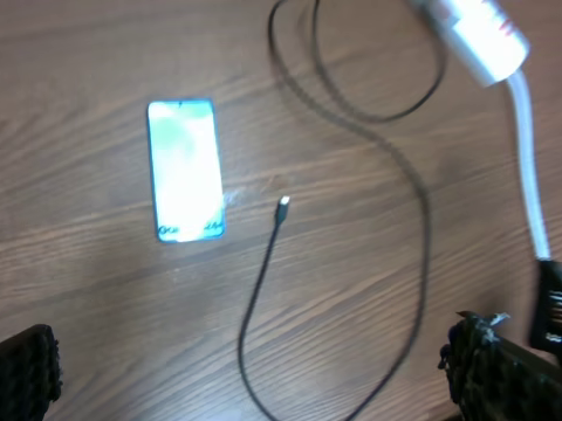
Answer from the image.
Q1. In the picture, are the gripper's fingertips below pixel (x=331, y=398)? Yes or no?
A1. No.

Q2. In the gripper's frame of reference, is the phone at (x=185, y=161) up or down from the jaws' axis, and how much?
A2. Down by 0.066 meters.

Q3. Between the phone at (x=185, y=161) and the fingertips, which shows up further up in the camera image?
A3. The phone at (x=185, y=161).

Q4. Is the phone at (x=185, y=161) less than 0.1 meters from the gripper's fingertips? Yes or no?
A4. No.

